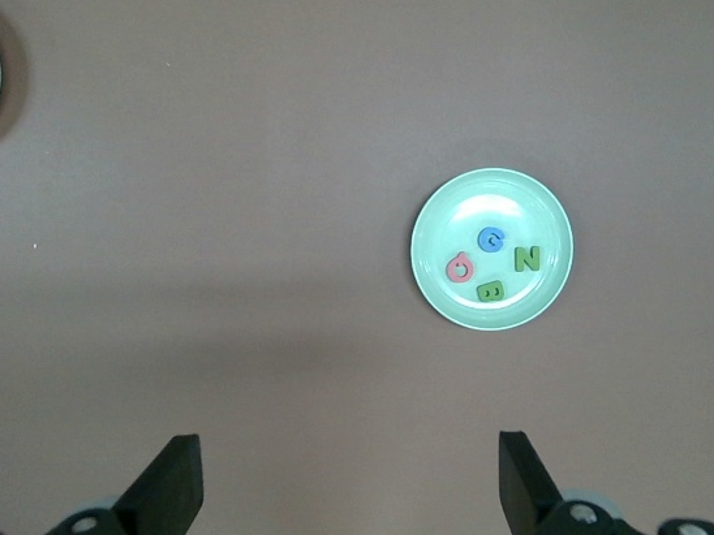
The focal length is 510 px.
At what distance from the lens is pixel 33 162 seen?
2.082 ft

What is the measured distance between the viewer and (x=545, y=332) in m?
0.634

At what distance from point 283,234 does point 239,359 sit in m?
0.170

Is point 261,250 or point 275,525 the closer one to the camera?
point 261,250

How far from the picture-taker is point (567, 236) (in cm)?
60.0

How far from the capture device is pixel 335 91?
610 mm

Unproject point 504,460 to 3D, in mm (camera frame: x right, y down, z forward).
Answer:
(42, 54, 141)

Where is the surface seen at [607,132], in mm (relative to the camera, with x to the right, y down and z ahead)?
(310, -168, 602)

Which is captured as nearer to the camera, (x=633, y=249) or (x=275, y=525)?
(x=633, y=249)

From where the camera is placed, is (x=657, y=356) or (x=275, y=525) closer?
(x=657, y=356)

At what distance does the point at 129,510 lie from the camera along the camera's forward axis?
0.384ft

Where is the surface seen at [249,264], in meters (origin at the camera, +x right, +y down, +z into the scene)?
(-0.134, -0.004, 0.639)

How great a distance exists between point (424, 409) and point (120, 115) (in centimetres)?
52.7

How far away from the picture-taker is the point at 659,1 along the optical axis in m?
0.582

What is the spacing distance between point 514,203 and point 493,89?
0.466 ft

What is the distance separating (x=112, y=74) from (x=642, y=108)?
0.650 meters

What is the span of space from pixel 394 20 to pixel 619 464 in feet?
2.091

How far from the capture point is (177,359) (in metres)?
0.656

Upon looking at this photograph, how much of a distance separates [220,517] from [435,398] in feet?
1.068

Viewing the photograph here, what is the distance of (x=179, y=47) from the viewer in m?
0.612

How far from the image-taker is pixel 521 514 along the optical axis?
4.85 inches
